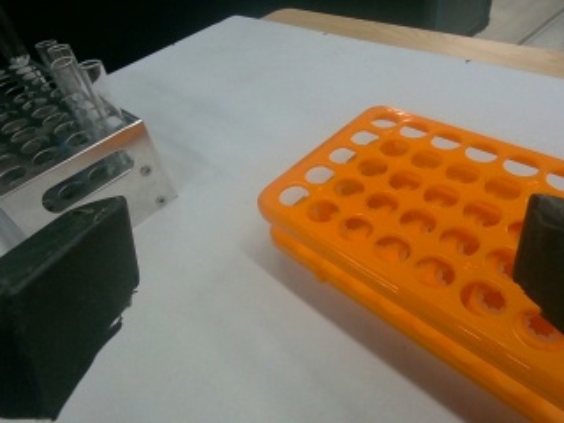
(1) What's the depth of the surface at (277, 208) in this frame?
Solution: 8.5 inches
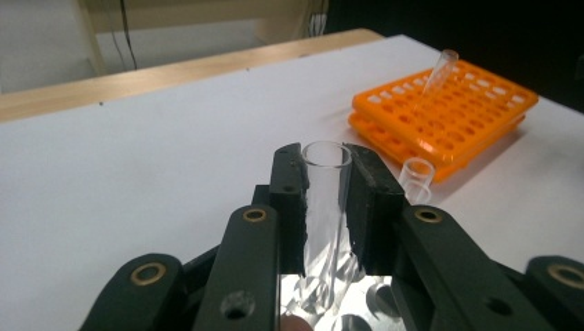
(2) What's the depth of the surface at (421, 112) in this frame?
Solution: 12.6 inches
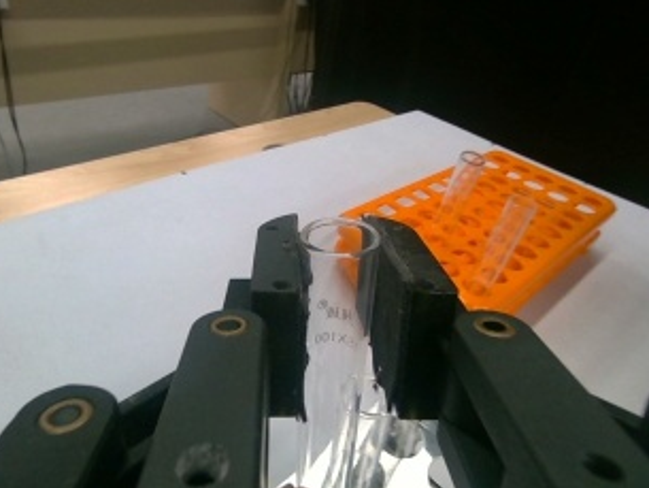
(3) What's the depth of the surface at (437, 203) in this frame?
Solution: 14.8 inches
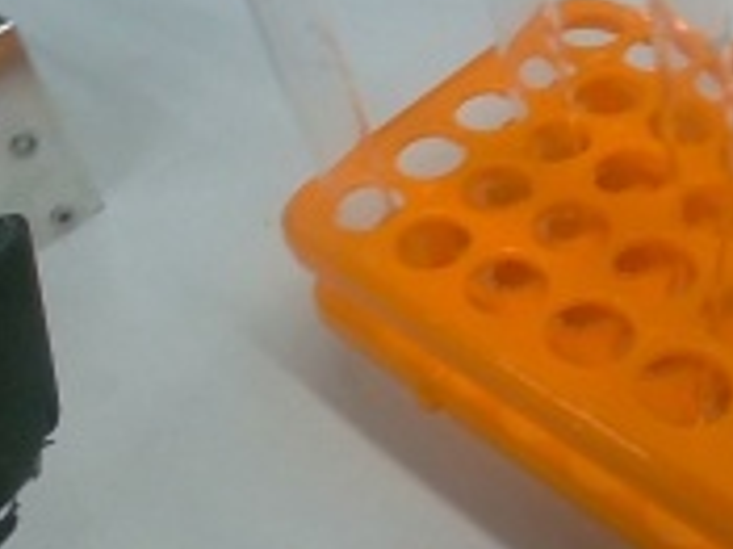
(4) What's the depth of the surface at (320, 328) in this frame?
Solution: 10.3 inches
